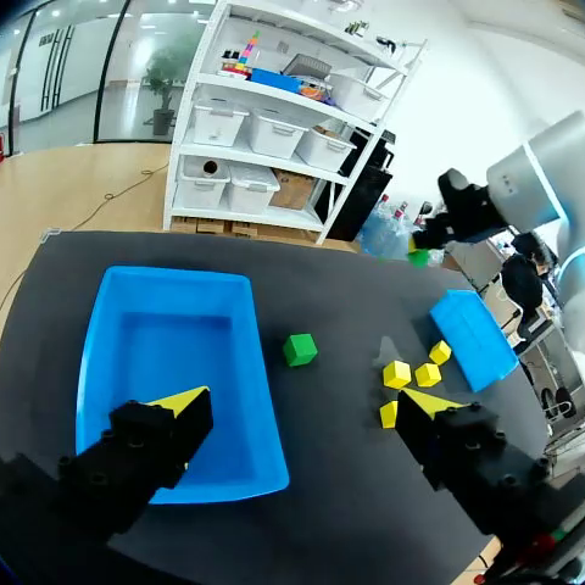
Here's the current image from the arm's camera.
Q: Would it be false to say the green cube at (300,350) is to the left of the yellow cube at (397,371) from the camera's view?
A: no
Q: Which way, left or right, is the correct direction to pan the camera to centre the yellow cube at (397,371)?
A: right
